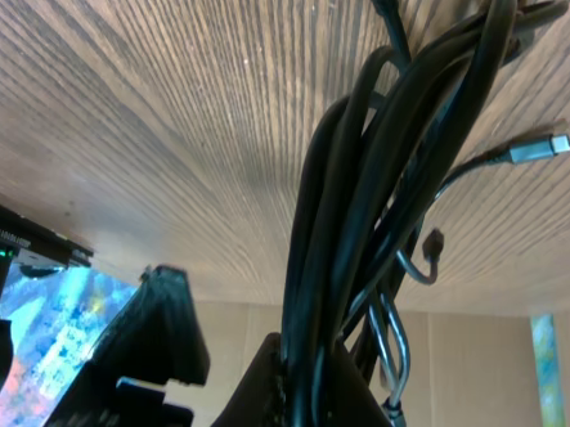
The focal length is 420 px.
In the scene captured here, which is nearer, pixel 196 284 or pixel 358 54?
pixel 358 54

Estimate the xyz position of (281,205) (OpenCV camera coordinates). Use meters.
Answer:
(-0.002, -0.007, 0.325)

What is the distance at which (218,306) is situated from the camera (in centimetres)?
90.7

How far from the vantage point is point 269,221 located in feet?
1.21

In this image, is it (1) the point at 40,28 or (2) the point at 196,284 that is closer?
(1) the point at 40,28

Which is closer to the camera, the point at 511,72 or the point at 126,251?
the point at 511,72

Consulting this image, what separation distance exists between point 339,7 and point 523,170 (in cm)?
16.4

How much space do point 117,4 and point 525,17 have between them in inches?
5.40

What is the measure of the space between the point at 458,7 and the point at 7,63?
0.19m

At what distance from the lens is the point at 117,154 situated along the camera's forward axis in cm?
26.5

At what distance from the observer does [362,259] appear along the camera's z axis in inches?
3.13

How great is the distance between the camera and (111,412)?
0.23 m

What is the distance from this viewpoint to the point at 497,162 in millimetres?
228

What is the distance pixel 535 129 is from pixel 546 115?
1.2 cm

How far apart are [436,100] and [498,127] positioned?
14.0 cm

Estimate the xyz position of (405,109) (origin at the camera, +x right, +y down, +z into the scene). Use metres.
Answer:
(0.023, -0.020, 0.079)

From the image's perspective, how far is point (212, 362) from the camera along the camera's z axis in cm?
87.4

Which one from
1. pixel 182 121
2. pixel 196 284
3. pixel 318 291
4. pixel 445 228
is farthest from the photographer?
pixel 196 284

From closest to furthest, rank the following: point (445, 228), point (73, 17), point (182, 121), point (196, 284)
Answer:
point (73, 17) < point (182, 121) < point (445, 228) < point (196, 284)

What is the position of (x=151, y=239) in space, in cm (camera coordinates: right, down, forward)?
(-14.2, 2.8, 45.6)

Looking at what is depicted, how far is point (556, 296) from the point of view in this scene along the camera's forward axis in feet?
1.97

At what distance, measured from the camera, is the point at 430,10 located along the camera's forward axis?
0.449 ft
